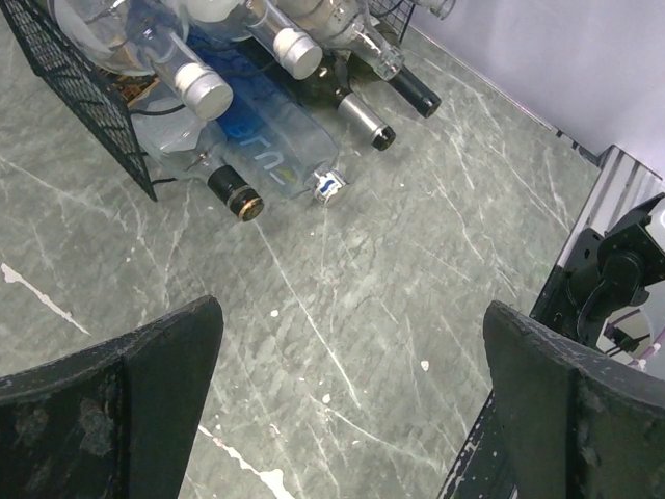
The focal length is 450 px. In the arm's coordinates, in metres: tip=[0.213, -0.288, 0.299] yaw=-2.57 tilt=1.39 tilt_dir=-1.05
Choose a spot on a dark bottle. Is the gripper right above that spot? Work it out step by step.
Dark bottle: pixel (323, 90)
Spot straight below the gripper: (268, 421)
Offset right in the image: about 0.014 m
Offset up in the image: about 0.345 m
Image right, in the arm's axes = (cos(yaw), sin(yaw)) = (cos(-2.57), sin(-2.57)) = (-0.841, -0.541)
Image up, in the arm's axes = (-sin(yaw), cos(yaw)) = (0.541, -0.841)
Move = offset right * image right + offset up * image up = 0.014 * (-0.841, -0.541) + 0.345 * (0.541, -0.841) = (0.175, -0.298) m
New position = tip + move = (0.213, -0.288) + (0.175, -0.298) = (0.388, -0.586) m
Length of the move = sqrt(0.175^2 + (-0.298)^2) = 0.346 m
Lined up (within 0.02 m)? 0.346 >= 0.02, so no
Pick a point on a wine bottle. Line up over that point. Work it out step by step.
Wine bottle: pixel (182, 139)
Spot straight below the gripper: (268, 421)
Offset right in the image: about -0.112 m
Offset up in the image: about 0.227 m
Image right, in the arm's axes = (cos(yaw), sin(yaw)) = (cos(-2.57), sin(-2.57)) = (-0.841, -0.541)
Image up, in the arm's axes = (-sin(yaw), cos(yaw)) = (0.541, -0.841)
Move = offset right * image right + offset up * image up = -0.112 * (-0.841, -0.541) + 0.227 * (0.541, -0.841) = (0.217, -0.130) m
New position = tip + move = (0.213, -0.288) + (0.217, -0.130) = (0.430, -0.418) m
Length of the move = sqrt(0.217^2 + (-0.130)^2) = 0.253 m
Lined up before the move (within 0.02 m)? 0.253 >= 0.02, so no
